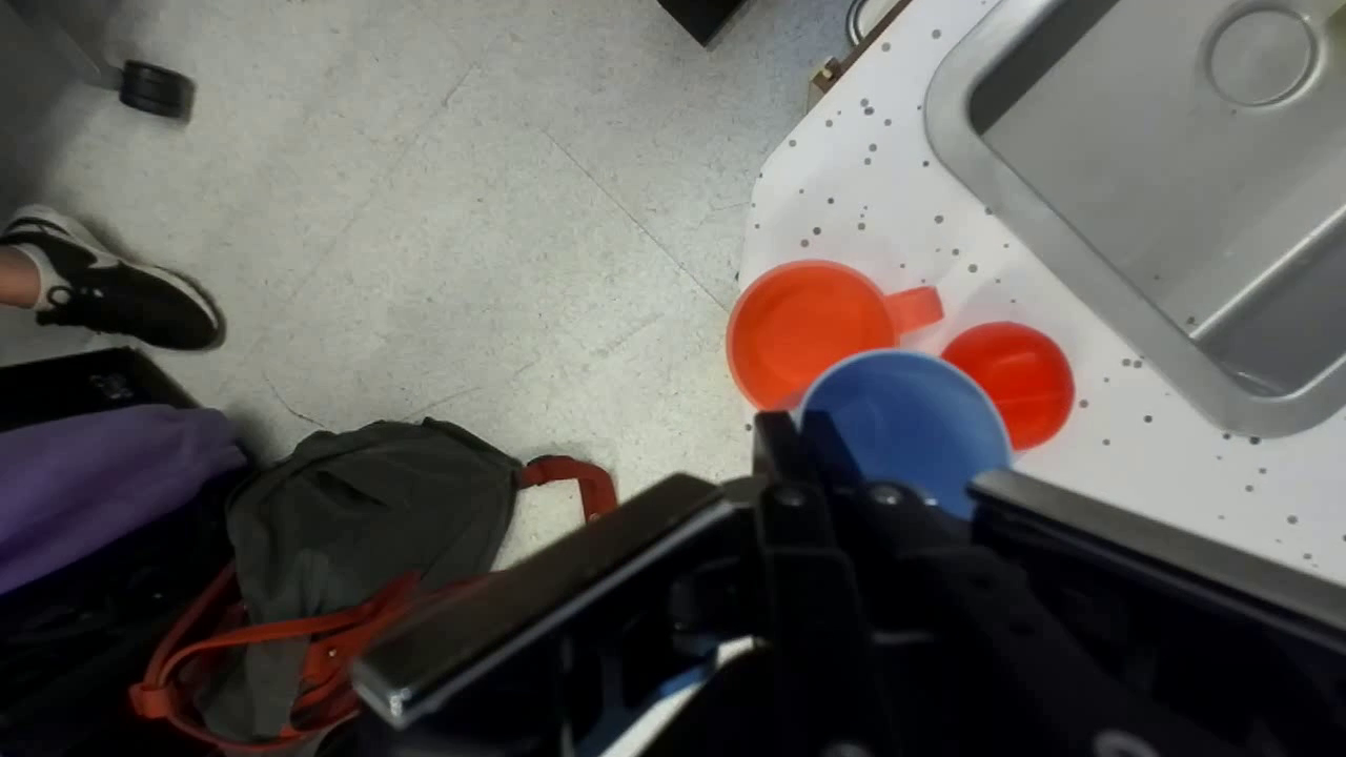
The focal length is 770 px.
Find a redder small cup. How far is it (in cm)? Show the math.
Position in the image: (1015, 385)
Opposite edges: (980, 324), (1061, 428)
Size in the image = √((1061 - 980)² + (428 - 324)²) = 132 px
Physical size ≈ 4.5 cm
Depth = focal length · physical size / size in the image = 770 · 4.5 / 132 = 26.2 cm
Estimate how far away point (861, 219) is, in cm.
29.7
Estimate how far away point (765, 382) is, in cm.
27.6
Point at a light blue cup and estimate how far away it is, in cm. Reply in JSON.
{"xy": [914, 410], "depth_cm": 19.6}
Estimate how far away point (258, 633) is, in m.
0.626
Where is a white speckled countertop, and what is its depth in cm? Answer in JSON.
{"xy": [1167, 451], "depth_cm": 29.0}
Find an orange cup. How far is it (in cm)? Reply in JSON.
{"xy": [799, 327], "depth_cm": 27.5}
